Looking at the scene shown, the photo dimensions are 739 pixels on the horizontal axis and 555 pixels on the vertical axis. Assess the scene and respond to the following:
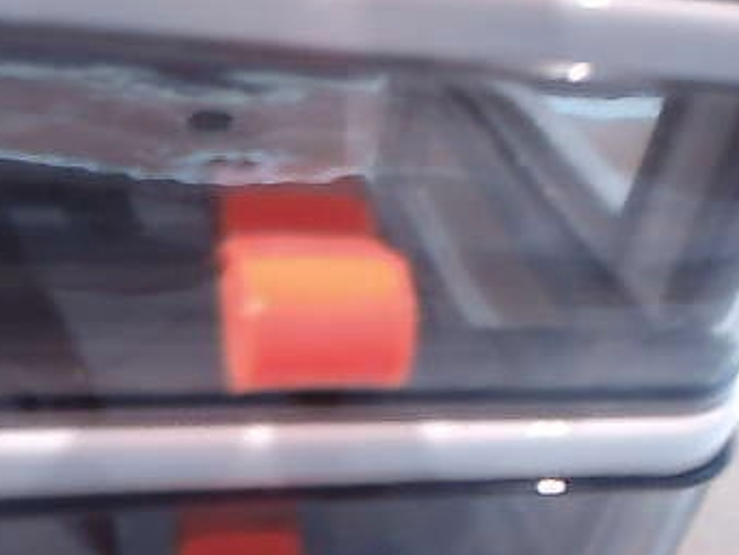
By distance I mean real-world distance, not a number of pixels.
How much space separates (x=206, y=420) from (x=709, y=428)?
6.8 cm

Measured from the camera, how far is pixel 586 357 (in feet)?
0.416

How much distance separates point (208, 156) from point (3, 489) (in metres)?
0.043

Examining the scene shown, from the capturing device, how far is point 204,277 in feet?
0.348

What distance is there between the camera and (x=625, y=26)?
10.3 cm

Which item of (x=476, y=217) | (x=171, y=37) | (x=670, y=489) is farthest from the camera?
(x=670, y=489)

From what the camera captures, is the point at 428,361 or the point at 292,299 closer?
the point at 292,299

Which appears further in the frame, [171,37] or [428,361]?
[428,361]

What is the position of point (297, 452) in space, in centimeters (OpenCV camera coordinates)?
(-0.9, 2.1, 11.6)

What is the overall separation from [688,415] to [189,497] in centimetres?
6.6

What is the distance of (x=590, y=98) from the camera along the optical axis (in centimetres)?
10.8

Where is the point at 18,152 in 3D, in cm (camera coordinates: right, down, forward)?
(-3.4, -1.2, 9.5)

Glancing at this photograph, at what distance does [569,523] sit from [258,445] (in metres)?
0.050

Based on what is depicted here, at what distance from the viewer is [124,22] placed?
0.089 meters

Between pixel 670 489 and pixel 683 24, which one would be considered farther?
pixel 670 489

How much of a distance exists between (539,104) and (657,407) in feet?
0.159

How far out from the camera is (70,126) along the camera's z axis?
0.095 m

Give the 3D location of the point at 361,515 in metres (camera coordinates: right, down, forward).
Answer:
(-0.001, 0.030, 0.123)

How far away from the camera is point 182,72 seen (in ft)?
0.310

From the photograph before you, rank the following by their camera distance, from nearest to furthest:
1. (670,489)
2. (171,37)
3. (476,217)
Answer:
1. (171,37)
2. (476,217)
3. (670,489)

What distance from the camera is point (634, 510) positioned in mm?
141

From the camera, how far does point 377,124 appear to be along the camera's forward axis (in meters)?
0.103

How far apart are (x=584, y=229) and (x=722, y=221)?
0.059ft
